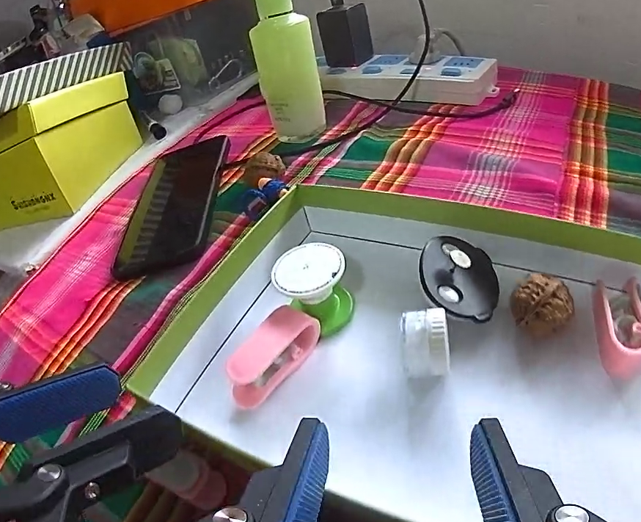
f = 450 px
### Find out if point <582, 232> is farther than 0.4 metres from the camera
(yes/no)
no

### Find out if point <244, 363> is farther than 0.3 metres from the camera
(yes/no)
no

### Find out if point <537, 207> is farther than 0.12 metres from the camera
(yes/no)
yes

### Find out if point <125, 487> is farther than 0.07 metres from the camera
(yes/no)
yes

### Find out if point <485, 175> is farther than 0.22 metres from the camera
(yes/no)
yes

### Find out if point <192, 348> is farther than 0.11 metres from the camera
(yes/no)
yes

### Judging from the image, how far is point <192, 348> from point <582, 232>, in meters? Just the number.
0.187

